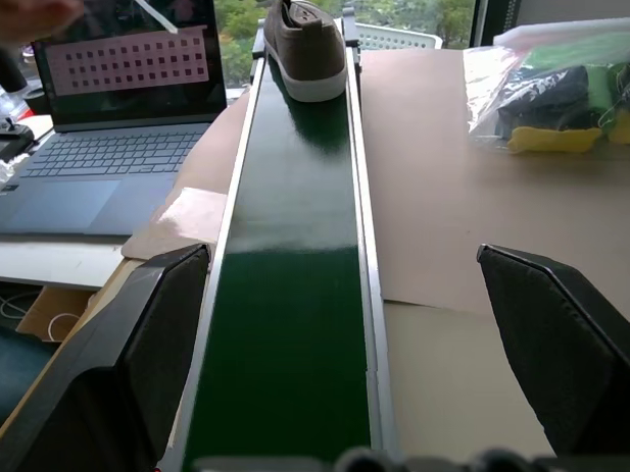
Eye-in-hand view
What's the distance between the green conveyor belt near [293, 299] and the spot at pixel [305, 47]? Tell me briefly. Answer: About 228 millimetres.
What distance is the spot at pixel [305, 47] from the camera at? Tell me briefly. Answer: The spot at pixel [305, 47] sits about 333 millimetres away.
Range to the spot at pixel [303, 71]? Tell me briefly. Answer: Around 339 millimetres.
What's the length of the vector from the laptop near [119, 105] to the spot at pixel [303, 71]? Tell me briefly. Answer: The distance is about 428 millimetres.
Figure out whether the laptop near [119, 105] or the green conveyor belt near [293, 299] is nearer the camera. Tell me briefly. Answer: The green conveyor belt is closer to the camera.
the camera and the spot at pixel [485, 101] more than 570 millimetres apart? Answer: nope
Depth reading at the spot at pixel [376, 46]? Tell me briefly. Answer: It's about 889 millimetres away.
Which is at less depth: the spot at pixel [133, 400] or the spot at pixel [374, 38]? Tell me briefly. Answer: Should be the spot at pixel [133, 400].
